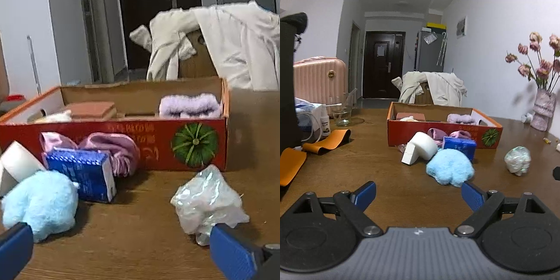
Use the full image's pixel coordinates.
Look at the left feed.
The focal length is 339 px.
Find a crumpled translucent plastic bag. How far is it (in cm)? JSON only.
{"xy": [207, 201], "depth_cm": 27.4}
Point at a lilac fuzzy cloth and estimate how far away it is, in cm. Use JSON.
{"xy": [189, 106], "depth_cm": 54.9}
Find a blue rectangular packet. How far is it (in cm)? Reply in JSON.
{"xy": [82, 171], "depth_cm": 36.6}
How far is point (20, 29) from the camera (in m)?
2.880
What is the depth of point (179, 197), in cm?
29.0
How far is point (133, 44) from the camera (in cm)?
489.8
